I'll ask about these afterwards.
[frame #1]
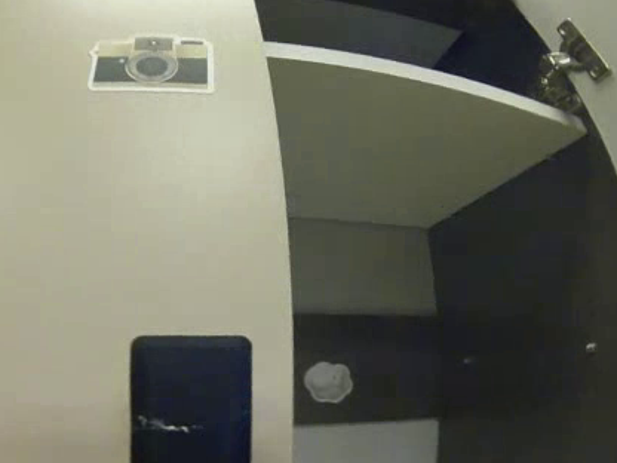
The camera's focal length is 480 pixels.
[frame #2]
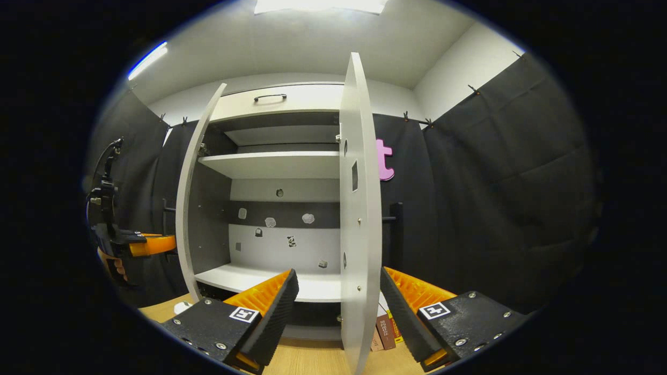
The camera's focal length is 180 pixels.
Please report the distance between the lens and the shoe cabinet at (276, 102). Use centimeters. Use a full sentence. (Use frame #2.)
From where the picture was taken, the shoe cabinet at (276, 102) is about 50.2 cm away.

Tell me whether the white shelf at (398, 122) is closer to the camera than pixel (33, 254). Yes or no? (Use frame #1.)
No

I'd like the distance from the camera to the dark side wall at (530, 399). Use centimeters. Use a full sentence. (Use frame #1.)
The dark side wall at (530, 399) has a depth from the camera of 35.9 cm.

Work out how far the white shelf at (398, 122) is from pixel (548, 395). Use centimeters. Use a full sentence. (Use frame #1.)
The distance of the white shelf at (398, 122) from pixel (548, 395) is about 26.5 cm.

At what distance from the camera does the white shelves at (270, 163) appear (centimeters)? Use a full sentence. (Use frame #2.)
Relative to the camera, the white shelves at (270, 163) sits at a depth of 49.7 cm.

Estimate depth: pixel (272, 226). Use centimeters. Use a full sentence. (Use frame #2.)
Pixel (272, 226) lies at roughly 62.0 cm from the camera.

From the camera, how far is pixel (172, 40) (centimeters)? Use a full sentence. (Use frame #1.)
Relative to the camera, pixel (172, 40) sits at a depth of 19.4 cm.

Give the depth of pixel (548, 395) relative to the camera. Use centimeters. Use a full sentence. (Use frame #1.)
In camera coordinates, pixel (548, 395) has a depth of 34.0 cm.

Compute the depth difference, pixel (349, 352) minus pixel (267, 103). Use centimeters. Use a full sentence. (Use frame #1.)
The camera's distance to pixel (349, 352) is greater than its distance to pixel (267, 103) by 28.8 cm.

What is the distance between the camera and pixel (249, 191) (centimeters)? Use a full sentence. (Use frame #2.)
Along the camera's viewing axis, pixel (249, 191) is 64.8 cm out.

